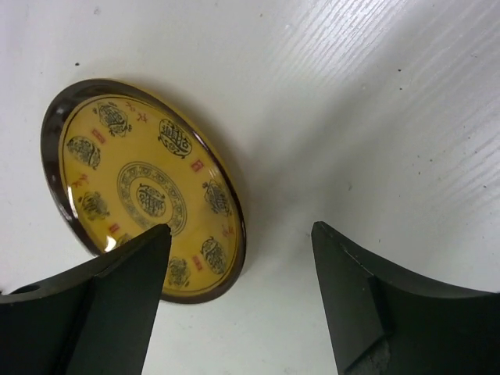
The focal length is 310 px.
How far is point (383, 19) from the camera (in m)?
0.108
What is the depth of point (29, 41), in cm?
18.2
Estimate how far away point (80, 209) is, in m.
0.220
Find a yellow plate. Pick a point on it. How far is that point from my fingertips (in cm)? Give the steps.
Where the fingertips would meet: pixel (240, 229), depth ≈ 14.9 cm
Yellow plate: pixel (129, 168), depth ≈ 18.9 cm
Forward = object depth - fingertip depth = 18.9 - 14.9 = 4.0 cm
Right of the fingertips ≈ -7.0 cm
Down from the fingertips ≈ -3.2 cm
Total distance = √(forward² + right² + down²) = √(4.0² + (-7.0)² + (-3.2)²) = 8.7 cm
